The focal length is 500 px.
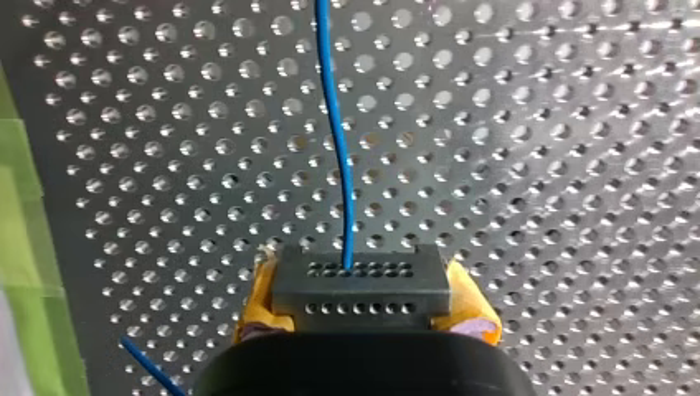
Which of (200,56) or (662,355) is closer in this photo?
(200,56)

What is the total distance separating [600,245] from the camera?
285mm

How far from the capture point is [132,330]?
32.8 cm

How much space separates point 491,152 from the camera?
268mm

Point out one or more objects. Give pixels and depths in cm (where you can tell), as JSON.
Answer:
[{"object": "dark grey connector", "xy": [360, 279], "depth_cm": 11.7}, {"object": "blue cable", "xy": [334, 124]}]

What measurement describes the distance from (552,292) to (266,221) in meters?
0.176

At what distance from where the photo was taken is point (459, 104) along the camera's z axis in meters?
0.259

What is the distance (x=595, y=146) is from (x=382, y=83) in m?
0.117

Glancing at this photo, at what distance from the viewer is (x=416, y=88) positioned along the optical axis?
0.258m

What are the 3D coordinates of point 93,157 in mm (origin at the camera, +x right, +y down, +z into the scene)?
(-146, -31, 282)

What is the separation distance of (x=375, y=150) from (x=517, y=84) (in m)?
0.080

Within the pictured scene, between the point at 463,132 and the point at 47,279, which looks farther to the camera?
the point at 47,279

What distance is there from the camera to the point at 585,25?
242 millimetres

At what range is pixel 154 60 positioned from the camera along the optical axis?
0.853 feet

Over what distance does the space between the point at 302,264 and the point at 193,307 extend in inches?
8.58

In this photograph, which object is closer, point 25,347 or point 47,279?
point 47,279

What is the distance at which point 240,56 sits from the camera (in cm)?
25.7

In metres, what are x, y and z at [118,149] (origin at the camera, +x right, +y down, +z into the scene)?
(-0.132, -0.035, 0.281)
